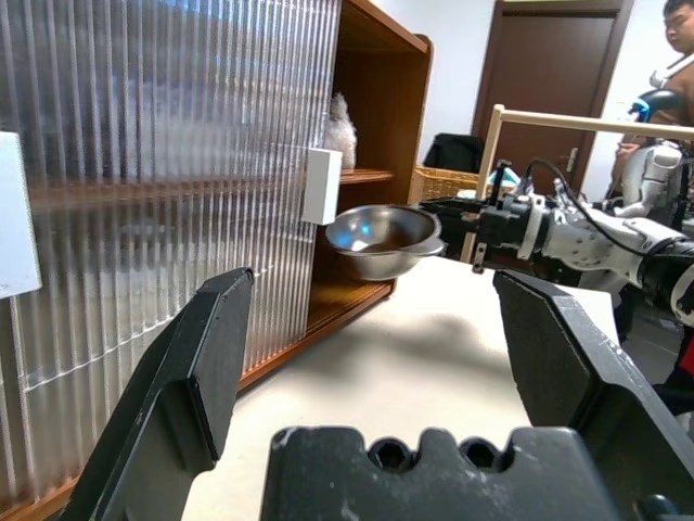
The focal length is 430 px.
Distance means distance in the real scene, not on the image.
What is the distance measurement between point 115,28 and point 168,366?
0.20 meters

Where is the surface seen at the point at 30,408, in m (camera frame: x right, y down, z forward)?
(-0.151, 0.069, 0.200)

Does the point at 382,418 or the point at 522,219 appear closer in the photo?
the point at 382,418

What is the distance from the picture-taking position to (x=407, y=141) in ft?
1.73

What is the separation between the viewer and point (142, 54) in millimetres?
213

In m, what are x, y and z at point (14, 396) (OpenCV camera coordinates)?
(-0.153, 0.061, 0.193)

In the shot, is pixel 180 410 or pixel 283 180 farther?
pixel 283 180

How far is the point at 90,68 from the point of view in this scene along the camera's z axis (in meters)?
0.19

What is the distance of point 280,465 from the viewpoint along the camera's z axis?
57mm

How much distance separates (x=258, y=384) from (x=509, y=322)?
26.8 centimetres

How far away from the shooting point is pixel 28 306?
0.19 meters

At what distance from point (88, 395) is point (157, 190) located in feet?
0.38

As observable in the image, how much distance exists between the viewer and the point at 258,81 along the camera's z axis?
0.946 ft

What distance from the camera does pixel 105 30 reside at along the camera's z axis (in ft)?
0.64

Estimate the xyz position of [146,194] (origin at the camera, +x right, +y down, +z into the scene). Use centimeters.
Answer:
(-11.0, -3.8, 23.2)

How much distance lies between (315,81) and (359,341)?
9.68 inches

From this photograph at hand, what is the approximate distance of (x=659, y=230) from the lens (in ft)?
1.36

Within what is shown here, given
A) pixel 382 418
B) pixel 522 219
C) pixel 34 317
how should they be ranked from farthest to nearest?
pixel 522 219
pixel 382 418
pixel 34 317

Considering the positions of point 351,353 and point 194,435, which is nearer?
point 194,435

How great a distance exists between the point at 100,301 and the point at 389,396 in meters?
0.22

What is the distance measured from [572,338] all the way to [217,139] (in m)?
0.25

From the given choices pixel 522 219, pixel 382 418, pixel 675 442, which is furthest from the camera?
pixel 522 219

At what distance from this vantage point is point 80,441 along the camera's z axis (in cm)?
22.5
